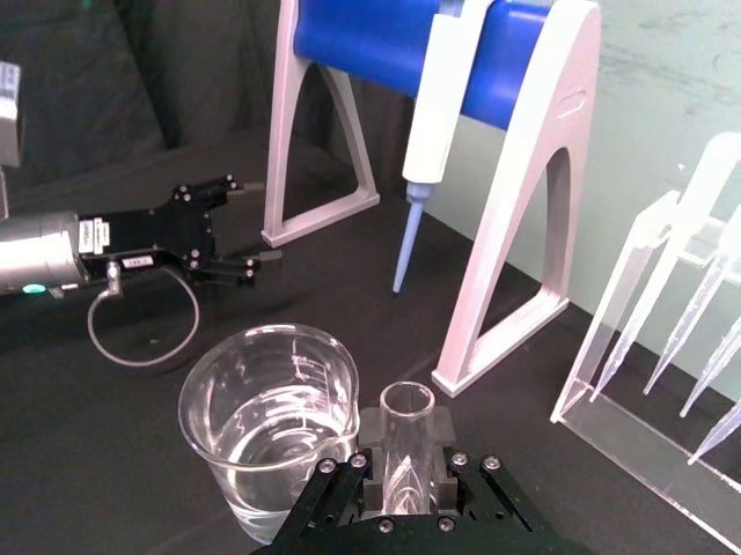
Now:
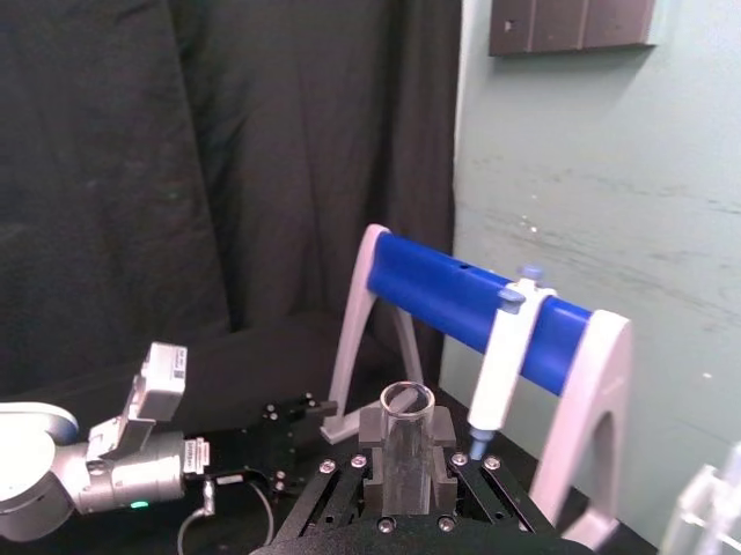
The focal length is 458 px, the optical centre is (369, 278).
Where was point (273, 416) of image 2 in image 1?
[187, 197]
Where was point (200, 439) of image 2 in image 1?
[98, 220]
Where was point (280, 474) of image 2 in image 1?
[195, 253]
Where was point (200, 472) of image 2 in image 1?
[99, 252]
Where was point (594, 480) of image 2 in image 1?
[546, 259]
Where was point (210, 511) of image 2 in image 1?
[115, 291]
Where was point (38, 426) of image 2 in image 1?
out of view
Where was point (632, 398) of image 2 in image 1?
[599, 204]
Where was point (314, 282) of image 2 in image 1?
[256, 93]
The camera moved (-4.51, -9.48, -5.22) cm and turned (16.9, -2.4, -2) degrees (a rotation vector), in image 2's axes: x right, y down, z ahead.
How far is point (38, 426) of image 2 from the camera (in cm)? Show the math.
Same point in image 1: out of view, so can't triangulate
Depth by eye ~ 38.1 cm
